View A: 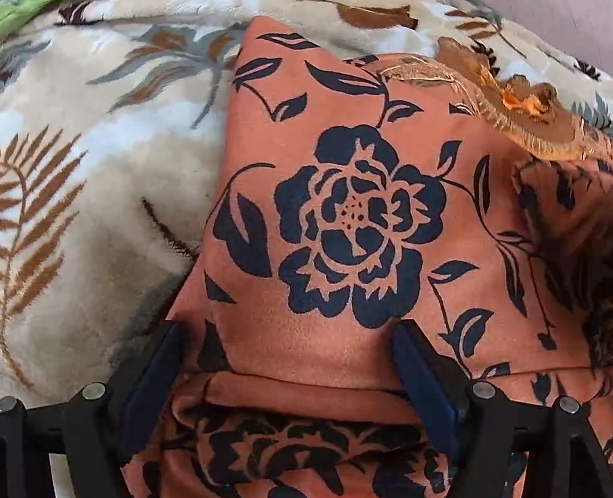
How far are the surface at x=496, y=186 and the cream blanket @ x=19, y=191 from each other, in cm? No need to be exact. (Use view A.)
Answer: I'd say 26 cm.
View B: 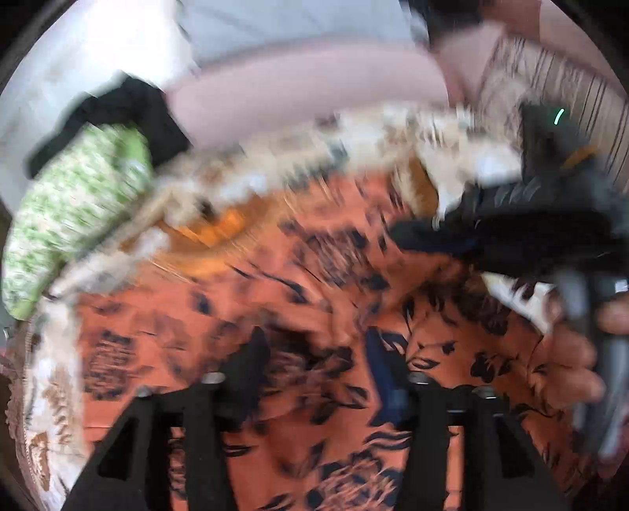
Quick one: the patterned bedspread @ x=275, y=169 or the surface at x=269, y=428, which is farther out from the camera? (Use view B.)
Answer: The patterned bedspread @ x=275, y=169 lies farther out.
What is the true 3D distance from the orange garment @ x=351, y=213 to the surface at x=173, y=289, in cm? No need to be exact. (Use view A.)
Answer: ~7 cm
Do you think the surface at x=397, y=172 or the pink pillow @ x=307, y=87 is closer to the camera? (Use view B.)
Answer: Pretty sure it's the surface at x=397, y=172.
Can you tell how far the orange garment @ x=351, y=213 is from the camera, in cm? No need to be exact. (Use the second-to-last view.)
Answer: Looks like 12 cm.
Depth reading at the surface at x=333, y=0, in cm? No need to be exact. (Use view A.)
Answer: Maybe 26 cm.
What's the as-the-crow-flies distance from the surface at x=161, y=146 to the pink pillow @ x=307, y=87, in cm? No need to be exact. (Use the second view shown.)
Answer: Roughly 32 cm in a straight line.
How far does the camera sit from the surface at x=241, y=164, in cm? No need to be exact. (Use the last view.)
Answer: About 38 cm from the camera.
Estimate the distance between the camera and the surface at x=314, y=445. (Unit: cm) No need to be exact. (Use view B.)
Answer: The camera is 14 cm from the surface at x=314, y=445.
